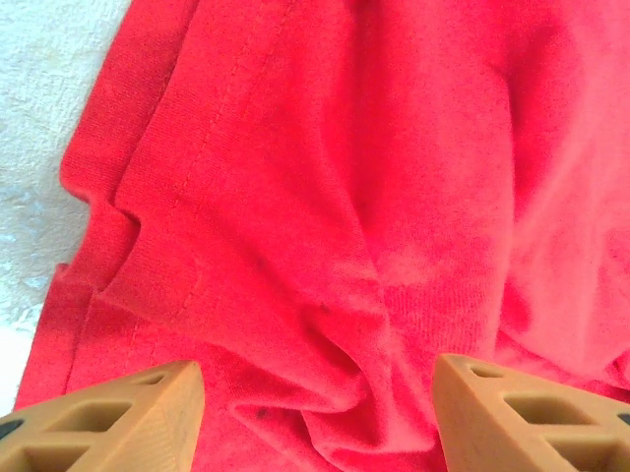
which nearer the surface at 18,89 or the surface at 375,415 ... the surface at 18,89
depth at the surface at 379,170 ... 110 millimeters
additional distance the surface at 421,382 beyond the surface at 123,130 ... 36 millimeters
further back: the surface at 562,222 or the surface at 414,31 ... the surface at 562,222
